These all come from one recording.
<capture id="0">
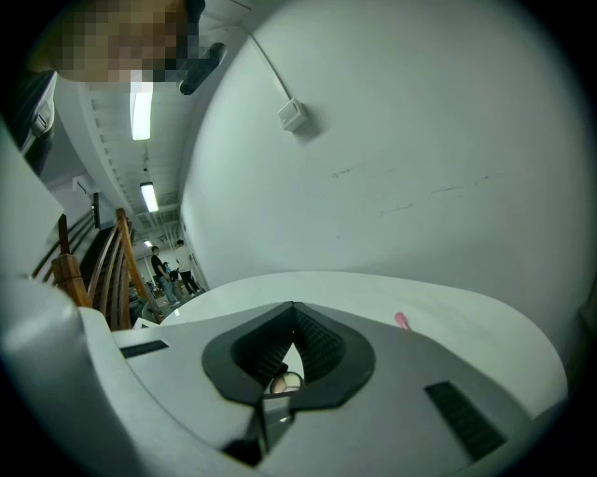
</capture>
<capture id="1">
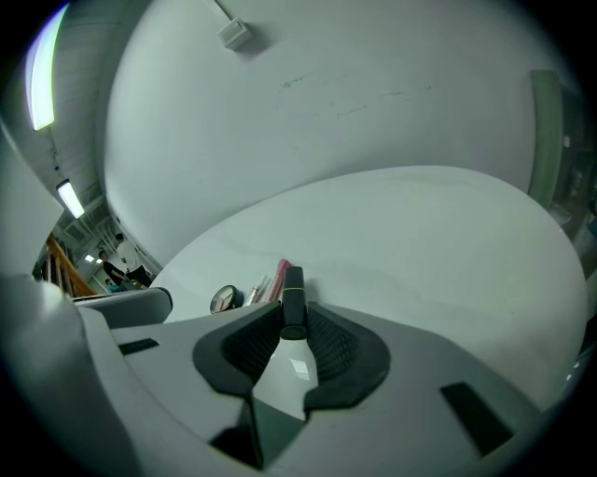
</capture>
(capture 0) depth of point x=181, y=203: 2.397 m.
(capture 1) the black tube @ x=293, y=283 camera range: 0.128 m.
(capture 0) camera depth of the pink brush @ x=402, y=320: 0.184 m.
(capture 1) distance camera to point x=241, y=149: 0.459 m.
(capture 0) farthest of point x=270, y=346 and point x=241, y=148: Point x=241, y=148.
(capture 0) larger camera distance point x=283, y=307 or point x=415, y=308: Point x=415, y=308.
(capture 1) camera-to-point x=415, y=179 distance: 0.221 m.
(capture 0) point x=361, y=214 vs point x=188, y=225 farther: Point x=188, y=225.
